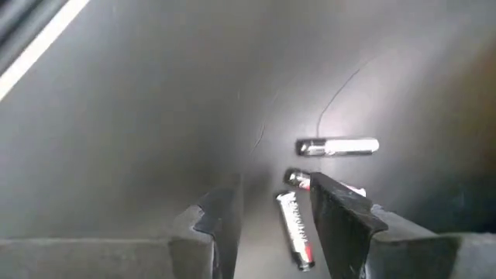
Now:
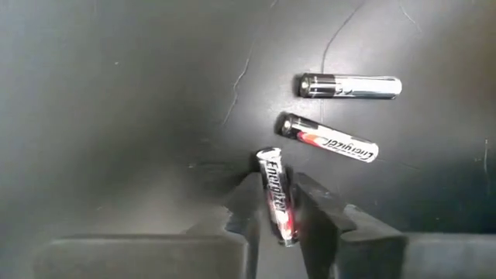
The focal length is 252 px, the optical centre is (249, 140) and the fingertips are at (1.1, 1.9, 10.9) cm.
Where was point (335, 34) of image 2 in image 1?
[325, 109]
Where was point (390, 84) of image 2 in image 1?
[370, 143]
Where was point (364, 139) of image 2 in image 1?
[353, 185]
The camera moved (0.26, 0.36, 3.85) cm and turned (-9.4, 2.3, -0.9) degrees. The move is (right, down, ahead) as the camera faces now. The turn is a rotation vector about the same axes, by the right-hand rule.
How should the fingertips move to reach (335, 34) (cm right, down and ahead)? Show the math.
Same point in image 1: (325, 109)
Lens distortion: small
With the camera's turn undone = (325, 109) rotated by (9.4, -2.3, 0.9) degrees = (317, 68)
Shift in y = 68 - 34 = 34 px
Pixels from centre = 68 - 140 = -72 px
Depth = (focal length × move down - pixels from centre × move ahead) / shift = (252 × 0.36 - (-72) × 3.85) / 34 = (90.72 - (-277.2)) / 34 = 367.92 / 34 = 10.8 cm
Right of the camera = (x - centre x) × depth / focal length = (335 - 249) × 10.8 / 252 = 3.7 cm
Down from the camera = (y - centre y) × depth / focal length = (34 - 140) × 10.8 / 252 = -4.5 cm
Offset = (right, down, depth) - fingertips = (3.7, -4.5, 10.8) - (1.1, 1.9, 10.9) = (2.6, -6.4, -0.1) cm
Is that point where the fingertips would close? no
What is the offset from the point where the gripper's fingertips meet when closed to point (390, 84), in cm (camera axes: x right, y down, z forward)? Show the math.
Same point in image 1: (370, 143)
Lens distortion: small
With the camera's turn undone = (370, 143) rotated by (9.4, -2.3, 0.9) degrees = (359, 104)
Shift in x = 359 - 390 = -31 px
Pixels from centre = 359 - 249 = 110 px
Depth = (focal length × move right - pixels from centre × move ahead) / shift = (252 × 0.26 - 110 × 3.85) / (-31) = (65.52 - 423.5) / (-31) = -357.98 / (-31) = 11.5 cm
Right of the camera ≈ 6.6 cm
Down from the camera ≈ -2.6 cm
Offset = (right, down, depth) - fingertips = (6.6, -2.6, 11.5) - (1.1, 1.9, 10.9) = (5.5, -4.5, 0.6) cm
Is that point where the fingertips would close? no
